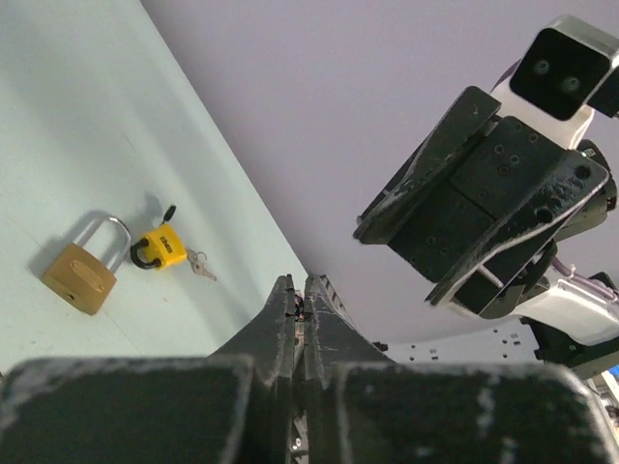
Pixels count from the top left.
Query: Who is nearer to the camera, the spot at pixel (449, 331) or the spot at pixel (212, 284)?
Result: the spot at pixel (212, 284)
Query: How far away does the spot at pixel (413, 292) sit from the point where this was shot?
Result: Roughly 87.3cm.
Query: How far away does the spot at pixel (42, 267) sit from the point where this was shot?
Result: Roughly 36.4cm.
Query: Of the spot at pixel (569, 20) and the spot at pixel (193, 30), which sits deeper in the scene?
Result: That's the spot at pixel (193, 30).
